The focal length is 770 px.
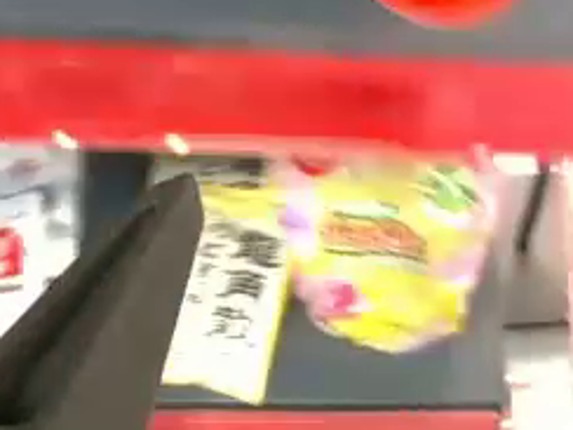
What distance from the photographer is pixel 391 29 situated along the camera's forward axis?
0.287 meters

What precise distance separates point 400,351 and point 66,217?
0.315 m

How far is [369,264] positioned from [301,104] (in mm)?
297

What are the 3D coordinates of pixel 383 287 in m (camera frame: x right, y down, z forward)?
(0.075, 0.057, 0.594)

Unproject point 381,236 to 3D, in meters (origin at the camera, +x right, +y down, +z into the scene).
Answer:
(0.069, 0.016, 0.560)

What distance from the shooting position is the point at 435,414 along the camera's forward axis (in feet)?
2.046

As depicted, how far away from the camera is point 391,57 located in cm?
28.7

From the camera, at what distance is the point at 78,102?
1.013 ft

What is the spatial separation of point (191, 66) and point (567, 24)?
5.68 inches

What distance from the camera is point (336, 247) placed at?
1.904ft

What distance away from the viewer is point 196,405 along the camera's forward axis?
64.3cm

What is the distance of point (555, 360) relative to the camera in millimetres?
1084

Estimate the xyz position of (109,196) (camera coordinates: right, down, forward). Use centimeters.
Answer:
(-16.0, -1.6, 75.7)

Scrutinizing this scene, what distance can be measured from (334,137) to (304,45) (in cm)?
3.9

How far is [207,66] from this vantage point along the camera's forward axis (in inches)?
11.70

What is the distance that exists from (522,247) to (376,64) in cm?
95.2

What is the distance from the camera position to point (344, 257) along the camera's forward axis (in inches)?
23.04
